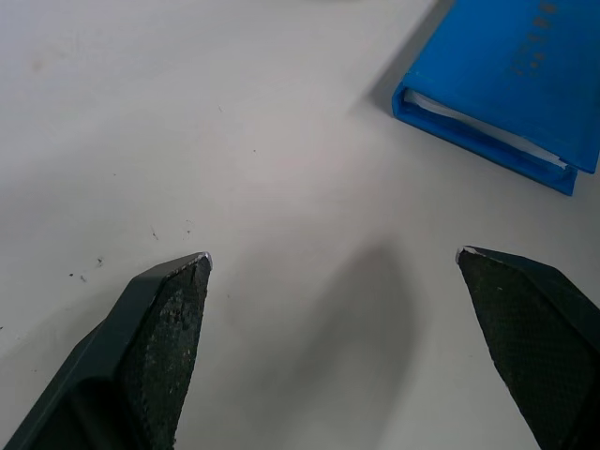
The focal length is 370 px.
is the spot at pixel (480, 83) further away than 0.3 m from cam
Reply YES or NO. NO
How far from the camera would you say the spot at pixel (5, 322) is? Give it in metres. 0.104 m
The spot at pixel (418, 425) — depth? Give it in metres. 0.101 m
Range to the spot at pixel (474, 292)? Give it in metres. 0.093 m
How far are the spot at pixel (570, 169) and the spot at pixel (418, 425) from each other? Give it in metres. 0.124 m
